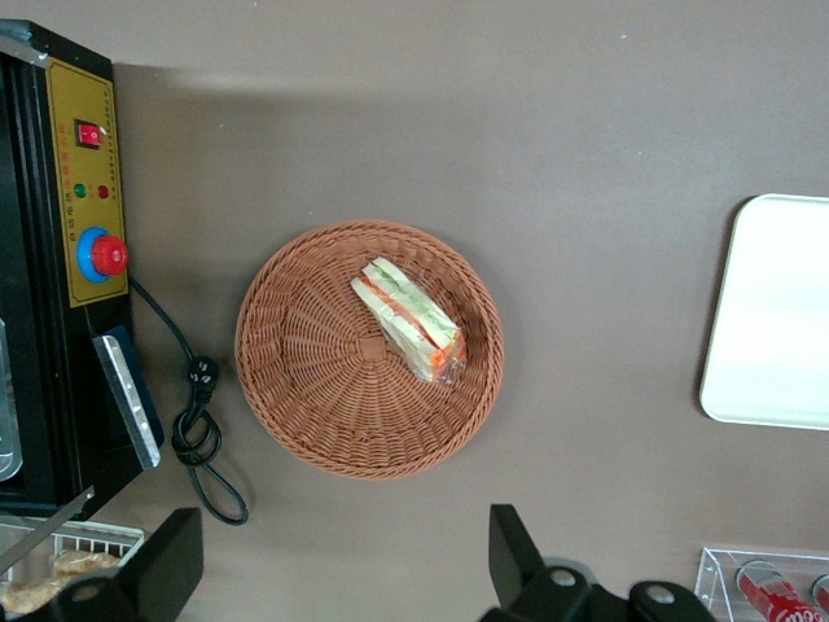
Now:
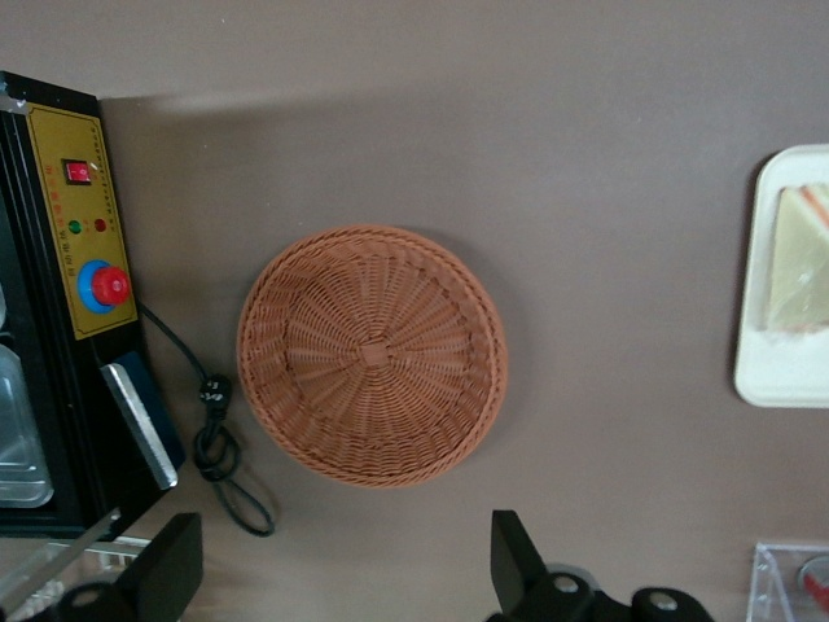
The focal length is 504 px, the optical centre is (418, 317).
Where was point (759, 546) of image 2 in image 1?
[706, 549]
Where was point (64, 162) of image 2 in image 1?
[76, 123]
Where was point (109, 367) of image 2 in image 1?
[102, 338]
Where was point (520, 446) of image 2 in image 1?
[501, 447]
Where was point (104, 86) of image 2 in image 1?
[119, 50]
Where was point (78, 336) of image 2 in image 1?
[72, 303]
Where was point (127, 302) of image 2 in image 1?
[122, 274]
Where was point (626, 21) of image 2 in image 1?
[637, 62]
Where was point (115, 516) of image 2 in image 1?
[90, 495]
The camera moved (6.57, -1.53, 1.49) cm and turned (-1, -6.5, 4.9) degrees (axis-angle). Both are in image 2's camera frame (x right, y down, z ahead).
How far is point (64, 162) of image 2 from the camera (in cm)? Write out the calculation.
Match in image 1: (76, 123)
Lens distortion: small
Without the rotation = (76, 123) rotated by (1, 6.5, -4.9) degrees = (138, 152)
Shift in x = 138 - 64 = 74 px
Pixels from centre = 138 - 418 = -280 px
Depth = (focal length * move right - pixels from centre * move ahead) / shift = (504 * 6.57 - (-280) * 1.49) / 74 = (3311.28 - (-417.2)) / 74 = 3728.48 / 74 = 50.4 cm
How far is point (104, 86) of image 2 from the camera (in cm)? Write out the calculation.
Match in image 1: (119, 50)
Lens distortion: small
Without the rotation = (119, 50) rotated by (1, 6.5, -4.9) degrees = (169, 78)
Shift in x = 169 - 104 = 65 px
Pixels from centre = 169 - 418 = -249 px
Depth = (focal length * move right - pixels from centre * move ahead) / shift = (504 * 6.57 - (-249) * 1.49) / 65 = (3311.28 - (-371.01)) / 65 = 3682.29 / 65 = 56.7 cm
